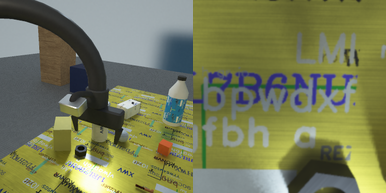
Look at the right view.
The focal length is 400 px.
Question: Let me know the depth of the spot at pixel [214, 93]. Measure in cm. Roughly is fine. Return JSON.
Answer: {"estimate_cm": 19}

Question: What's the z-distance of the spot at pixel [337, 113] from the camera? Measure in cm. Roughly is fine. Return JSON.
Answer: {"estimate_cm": 20}

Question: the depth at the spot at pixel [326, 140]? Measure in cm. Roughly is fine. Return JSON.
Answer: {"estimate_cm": 20}

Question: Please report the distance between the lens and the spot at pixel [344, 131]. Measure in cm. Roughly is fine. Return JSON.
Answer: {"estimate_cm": 20}

